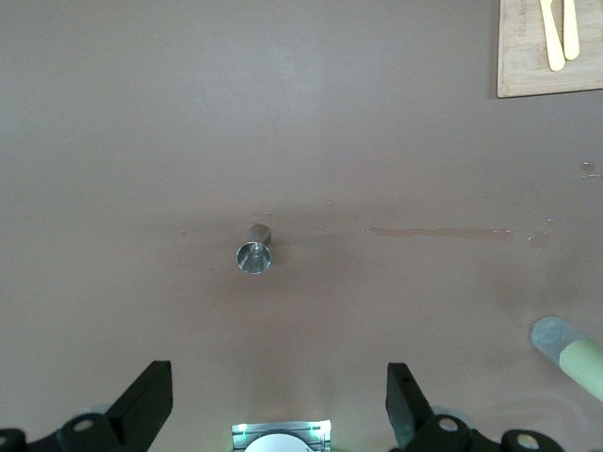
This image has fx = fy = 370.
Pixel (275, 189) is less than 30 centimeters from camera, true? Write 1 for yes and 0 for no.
0

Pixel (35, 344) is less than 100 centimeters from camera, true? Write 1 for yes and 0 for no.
1

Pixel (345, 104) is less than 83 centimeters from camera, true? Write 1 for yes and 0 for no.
1

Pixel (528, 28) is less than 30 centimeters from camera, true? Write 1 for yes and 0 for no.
0

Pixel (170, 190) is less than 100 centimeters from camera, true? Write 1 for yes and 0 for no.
1

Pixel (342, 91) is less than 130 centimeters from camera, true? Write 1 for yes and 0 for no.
1

